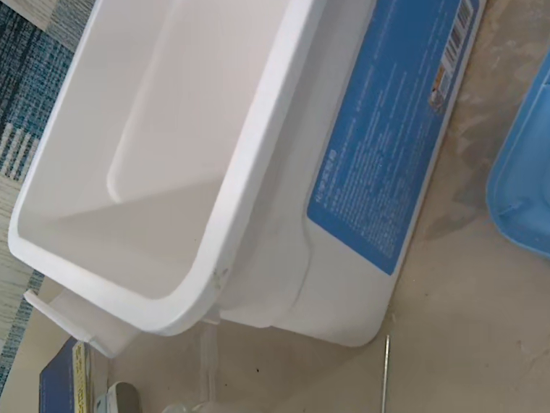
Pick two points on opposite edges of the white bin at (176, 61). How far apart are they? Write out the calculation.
Actual size ≈ 26.3 cm
Opposite edges: (86, 26), (441, 146)
Size in the image = √((441 - 86)² + (146 - 26)²) = 375 px
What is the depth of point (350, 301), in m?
0.283
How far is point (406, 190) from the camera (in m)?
0.301
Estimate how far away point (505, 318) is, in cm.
27.4
